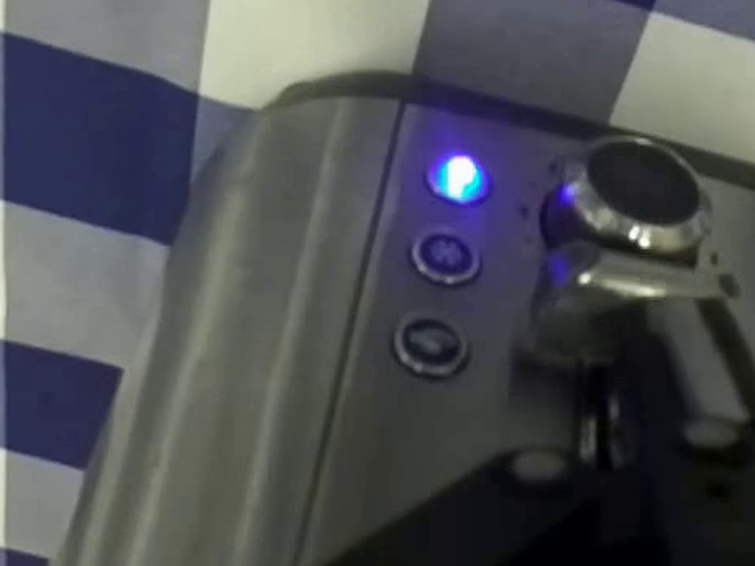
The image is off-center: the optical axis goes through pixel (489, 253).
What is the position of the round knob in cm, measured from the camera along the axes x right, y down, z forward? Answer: 2.3, -0.8, 18.6
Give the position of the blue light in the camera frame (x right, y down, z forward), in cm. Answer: -0.4, -1.2, 19.8
